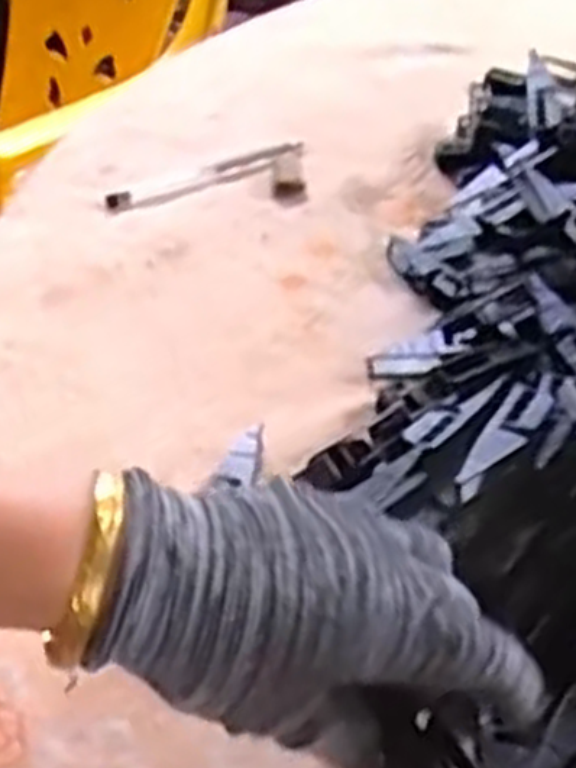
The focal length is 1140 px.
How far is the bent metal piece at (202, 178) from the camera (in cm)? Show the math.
Edges: (104, 195), (304, 172)
Actual size ≈ 11.2 cm
Size in pixels = sqrt((304 - 104)^2 + (195 - 172)^2) = 201 px
Distance from the camera = focal length * actual size / size in pixels = 1140 * 11.2 / 201 = 63.5 cm
